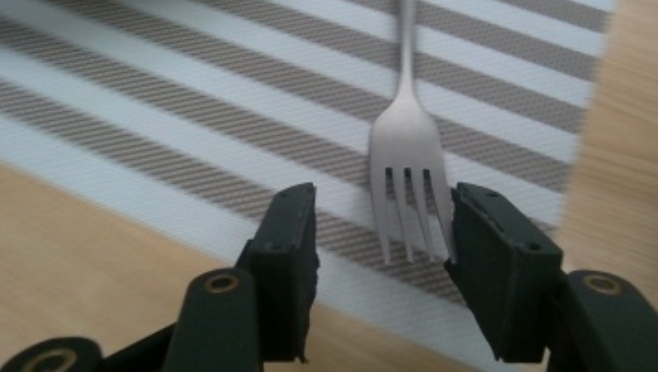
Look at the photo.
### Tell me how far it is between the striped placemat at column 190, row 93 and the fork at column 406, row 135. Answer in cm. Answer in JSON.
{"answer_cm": 7.7}

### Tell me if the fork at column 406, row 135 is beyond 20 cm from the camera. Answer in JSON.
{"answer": false}

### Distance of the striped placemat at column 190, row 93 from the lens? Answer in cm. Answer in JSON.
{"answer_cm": 14.4}

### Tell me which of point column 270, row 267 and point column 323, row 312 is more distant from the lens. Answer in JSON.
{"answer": "point column 323, row 312"}

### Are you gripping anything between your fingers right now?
No, my fingers are open and not gripping anything, though the right one looks very close to or touching the fork's tines.

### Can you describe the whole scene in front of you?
A metal fork lies on a placemat with white and grey-brown stripes, its tines pointing towards me. The placemat is on a light wooden surface. My two dark gripper fingers are open in the foreground, with the right one right by the fork's tines.

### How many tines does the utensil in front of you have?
Four tines.

